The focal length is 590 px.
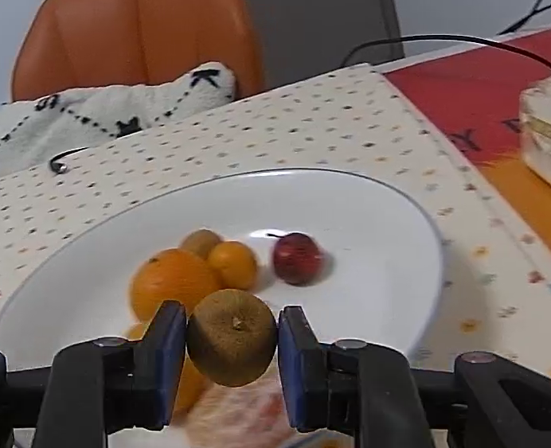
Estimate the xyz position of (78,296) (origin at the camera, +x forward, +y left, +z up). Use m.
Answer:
(0.295, 0.101, -0.039)

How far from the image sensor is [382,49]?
1.789m

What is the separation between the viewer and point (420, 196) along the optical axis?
13.11 inches

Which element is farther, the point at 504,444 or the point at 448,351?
the point at 448,351

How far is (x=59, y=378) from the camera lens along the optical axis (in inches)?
3.25

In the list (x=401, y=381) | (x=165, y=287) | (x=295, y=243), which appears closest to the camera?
(x=401, y=381)

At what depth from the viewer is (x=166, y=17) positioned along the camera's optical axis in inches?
36.59

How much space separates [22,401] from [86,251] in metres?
0.233

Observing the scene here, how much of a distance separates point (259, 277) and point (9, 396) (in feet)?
0.707

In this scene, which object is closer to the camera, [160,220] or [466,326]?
[466,326]

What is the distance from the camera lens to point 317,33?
174.5 centimetres

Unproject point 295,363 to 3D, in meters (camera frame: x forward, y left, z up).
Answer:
(0.105, -0.004, -0.025)

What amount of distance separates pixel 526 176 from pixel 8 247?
1.195ft

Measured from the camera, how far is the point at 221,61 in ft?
2.848

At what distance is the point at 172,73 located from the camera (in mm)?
956

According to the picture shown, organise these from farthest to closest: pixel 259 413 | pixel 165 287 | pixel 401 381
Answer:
pixel 165 287, pixel 259 413, pixel 401 381

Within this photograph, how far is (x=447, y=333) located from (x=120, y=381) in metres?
0.175

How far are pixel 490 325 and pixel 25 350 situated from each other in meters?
0.205

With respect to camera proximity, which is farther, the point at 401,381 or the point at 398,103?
the point at 398,103

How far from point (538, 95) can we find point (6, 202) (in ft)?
1.452

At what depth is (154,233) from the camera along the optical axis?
325mm

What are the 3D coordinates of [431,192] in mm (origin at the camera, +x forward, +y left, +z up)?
(332, -89, 17)

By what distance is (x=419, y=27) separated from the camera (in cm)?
160.1
